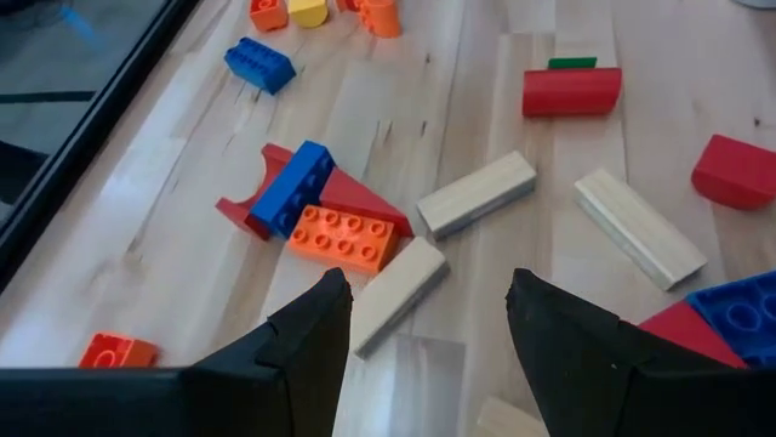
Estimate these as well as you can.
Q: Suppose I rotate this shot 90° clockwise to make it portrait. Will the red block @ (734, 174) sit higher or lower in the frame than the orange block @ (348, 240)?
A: Lower.
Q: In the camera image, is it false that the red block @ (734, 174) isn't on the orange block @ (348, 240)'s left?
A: No.
